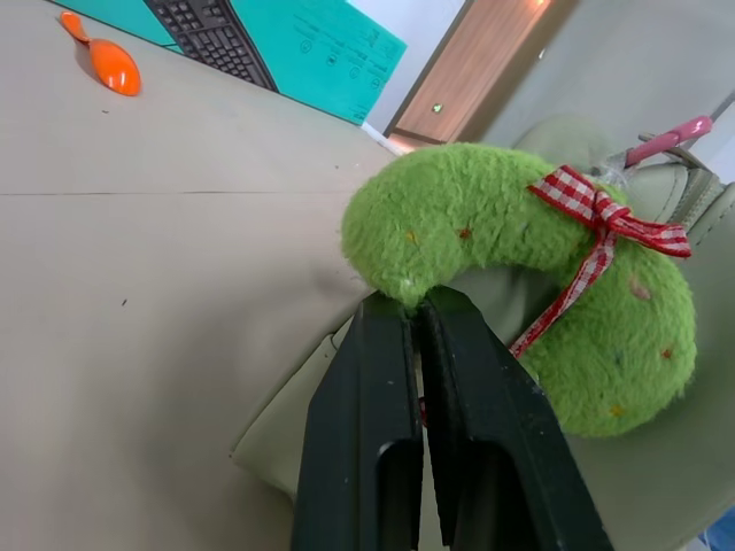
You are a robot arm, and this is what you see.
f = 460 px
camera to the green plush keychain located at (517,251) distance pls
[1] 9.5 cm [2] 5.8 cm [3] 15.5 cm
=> [1] 9.5 cm
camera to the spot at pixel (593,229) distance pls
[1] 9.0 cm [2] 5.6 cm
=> [1] 9.0 cm
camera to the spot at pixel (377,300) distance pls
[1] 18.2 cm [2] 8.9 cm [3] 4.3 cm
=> [2] 8.9 cm
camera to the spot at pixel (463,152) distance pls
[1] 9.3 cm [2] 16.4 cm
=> [1] 9.3 cm
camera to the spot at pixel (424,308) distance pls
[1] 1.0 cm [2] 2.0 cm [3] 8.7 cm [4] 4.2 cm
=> [3] 8.7 cm
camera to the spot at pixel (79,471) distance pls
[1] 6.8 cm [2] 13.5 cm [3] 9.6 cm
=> [2] 13.5 cm
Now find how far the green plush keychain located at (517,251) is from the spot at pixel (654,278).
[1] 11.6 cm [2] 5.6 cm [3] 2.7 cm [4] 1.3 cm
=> [3] 2.7 cm
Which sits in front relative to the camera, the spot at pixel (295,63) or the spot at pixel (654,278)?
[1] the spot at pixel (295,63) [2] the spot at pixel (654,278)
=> [2] the spot at pixel (654,278)
